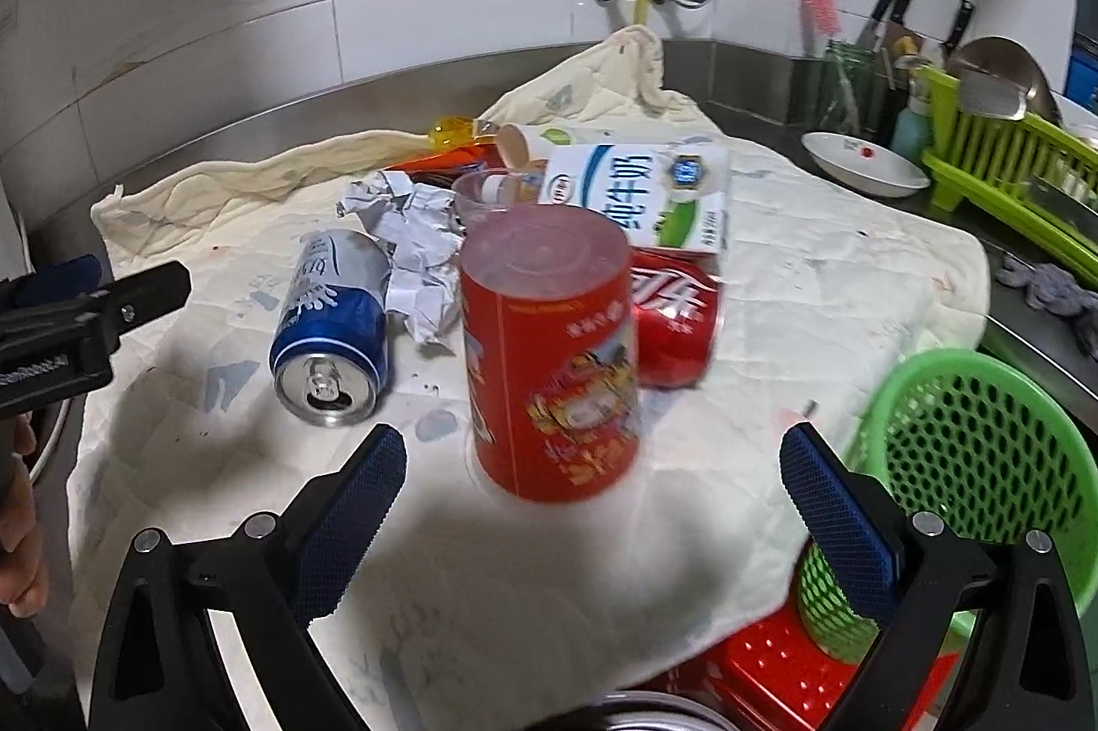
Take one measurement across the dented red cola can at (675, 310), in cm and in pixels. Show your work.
Real span: about 6.5 cm
Edge pixels: (675, 257), (675, 387)
Apparent span = 387 - 257 = 130 px
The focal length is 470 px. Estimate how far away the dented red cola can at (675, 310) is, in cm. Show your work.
Distance from the camera = focal length * real span / apparent span = 470 * 6.5 / 130 = 23.5 cm
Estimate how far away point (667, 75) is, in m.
0.72
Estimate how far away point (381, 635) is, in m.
0.14
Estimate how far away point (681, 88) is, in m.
0.76
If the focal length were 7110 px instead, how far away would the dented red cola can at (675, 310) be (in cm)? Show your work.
Distance from the camera = focal length * real span / apparent span = 7110 * 6.5 / 130 = 355.5 cm
